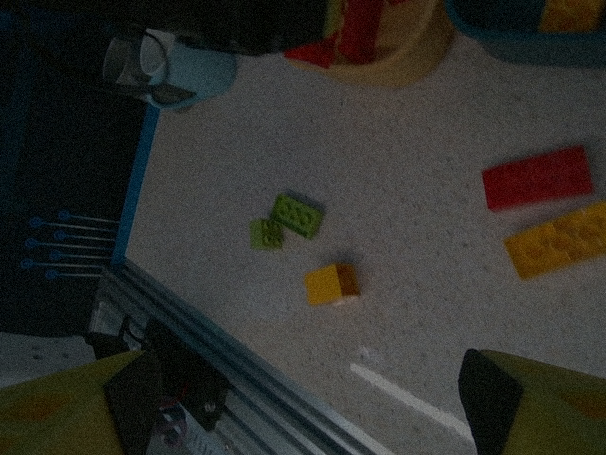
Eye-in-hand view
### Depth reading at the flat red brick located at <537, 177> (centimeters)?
about 25.4 cm

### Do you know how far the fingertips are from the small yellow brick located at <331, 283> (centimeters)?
about 24.7 cm

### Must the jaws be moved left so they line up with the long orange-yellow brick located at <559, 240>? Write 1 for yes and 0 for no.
0

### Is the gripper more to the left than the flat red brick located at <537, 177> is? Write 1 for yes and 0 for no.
1

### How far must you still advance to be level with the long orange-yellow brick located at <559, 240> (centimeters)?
about 14.6 cm

